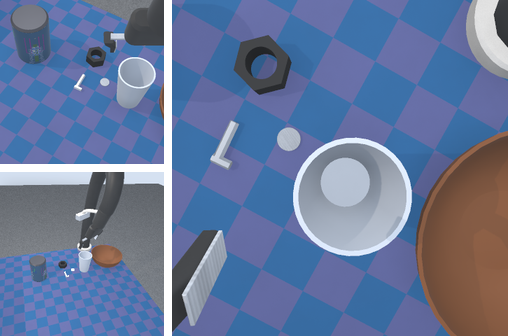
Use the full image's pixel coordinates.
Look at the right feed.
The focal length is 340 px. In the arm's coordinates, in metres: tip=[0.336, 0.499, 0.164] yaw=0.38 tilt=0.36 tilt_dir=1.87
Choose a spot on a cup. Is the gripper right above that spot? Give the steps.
Cup: at (352, 196)
Spot straight below the gripper: (347, 188)
Offset right in the picture ~ 0.005 m
Offset up in the picture ~ -0.007 m
Picture right, in the arm's axes = (cos(yaw), sin(yaw)) = (cos(0.38), sin(0.38)) = (0.929, 0.371)
Picture up, in the arm's axes = (-sin(yaw), cos(yaw)) = (-0.371, 0.929)
Move = offset right * picture right + offset up * picture up = 0.005 * (0.929, 0.371) + (-0.007) * (-0.371, 0.929) = (0.007, -0.005) m
New position = tip + move = (0.336, 0.499) + (0.007, -0.005) = (0.343, 0.494) m
Length of the move = sqrt(0.007**2 + (-0.005)**2) = 0.009 m
Lined up (within 0.02 m)? 0.009 < 0.02, so yes
